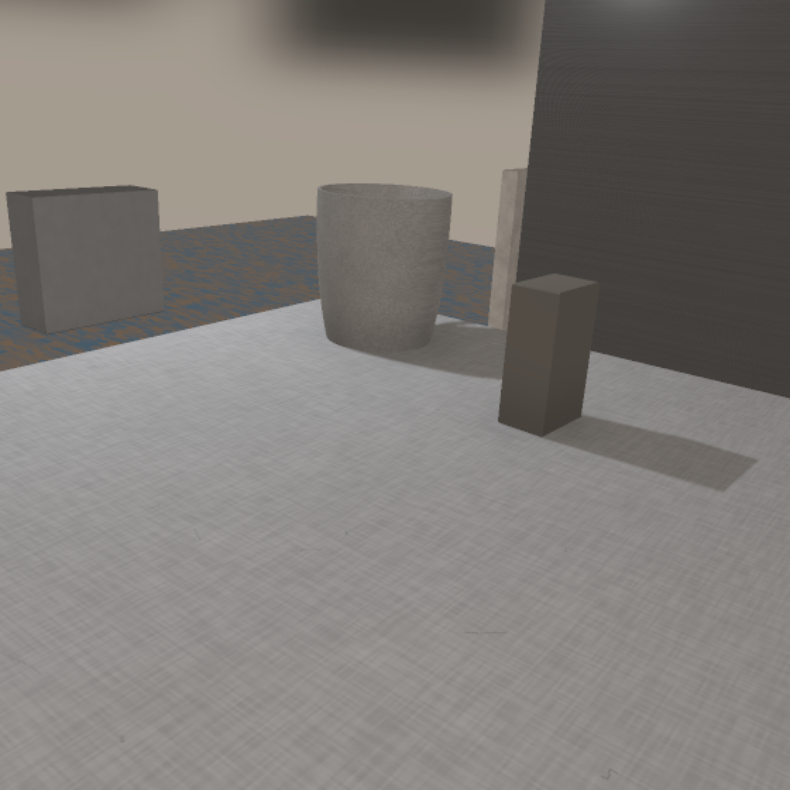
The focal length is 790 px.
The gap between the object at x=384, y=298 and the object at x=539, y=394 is 12.0 centimetres.
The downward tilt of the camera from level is 20°.
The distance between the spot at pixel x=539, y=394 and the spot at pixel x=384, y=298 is 16.5 centimetres.
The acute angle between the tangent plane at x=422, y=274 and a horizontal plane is 86°.
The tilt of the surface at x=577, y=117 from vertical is 0°.
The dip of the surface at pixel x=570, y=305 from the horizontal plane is 90°.
